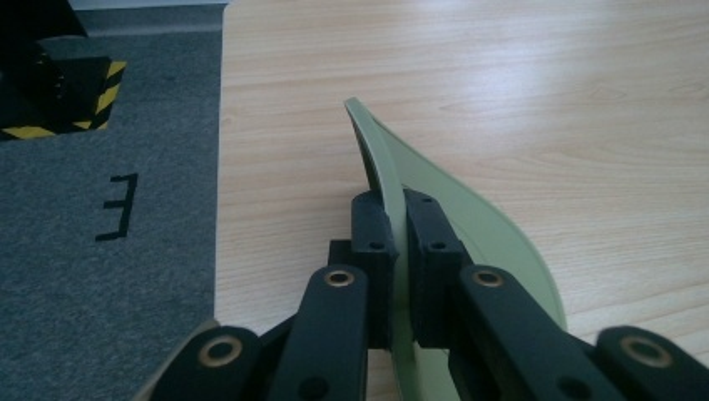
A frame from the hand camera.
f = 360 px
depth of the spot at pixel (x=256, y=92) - 27.3cm
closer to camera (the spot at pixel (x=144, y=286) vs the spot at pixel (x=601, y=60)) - the spot at pixel (x=601, y=60)
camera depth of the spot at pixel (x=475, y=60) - 30.6cm
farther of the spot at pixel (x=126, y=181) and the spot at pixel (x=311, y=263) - the spot at pixel (x=126, y=181)
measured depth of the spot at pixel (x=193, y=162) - 100.6cm
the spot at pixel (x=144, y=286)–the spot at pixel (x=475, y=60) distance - 82.3cm
